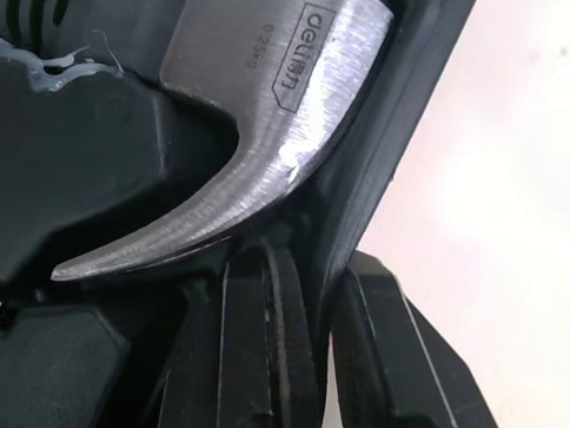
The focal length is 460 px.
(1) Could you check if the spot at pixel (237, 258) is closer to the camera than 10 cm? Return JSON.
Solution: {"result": true}
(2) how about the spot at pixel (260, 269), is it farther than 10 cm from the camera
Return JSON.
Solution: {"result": false}
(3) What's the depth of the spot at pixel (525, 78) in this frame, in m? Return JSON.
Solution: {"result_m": 0.124}
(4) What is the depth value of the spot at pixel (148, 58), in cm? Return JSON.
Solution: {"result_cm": 8.6}
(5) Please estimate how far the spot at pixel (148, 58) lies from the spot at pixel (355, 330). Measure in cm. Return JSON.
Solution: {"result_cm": 6.2}
